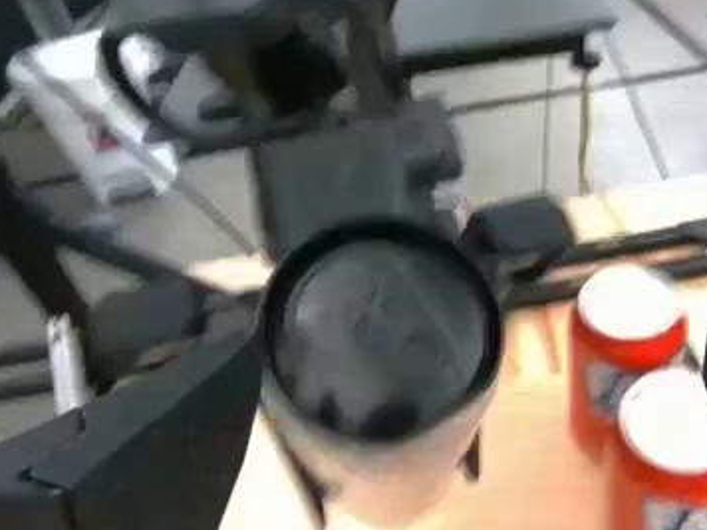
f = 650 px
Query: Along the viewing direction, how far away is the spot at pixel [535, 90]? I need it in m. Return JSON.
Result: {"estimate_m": 2.793}
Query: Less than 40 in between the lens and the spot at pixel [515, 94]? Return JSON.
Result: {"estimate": false}
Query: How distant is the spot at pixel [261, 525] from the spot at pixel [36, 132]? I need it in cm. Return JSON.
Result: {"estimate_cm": 354.5}
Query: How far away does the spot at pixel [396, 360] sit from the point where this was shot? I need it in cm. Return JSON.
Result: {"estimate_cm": 14.8}
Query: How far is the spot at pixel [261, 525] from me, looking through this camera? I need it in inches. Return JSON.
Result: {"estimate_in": 17.2}
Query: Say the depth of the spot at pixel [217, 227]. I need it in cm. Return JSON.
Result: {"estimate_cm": 251.3}
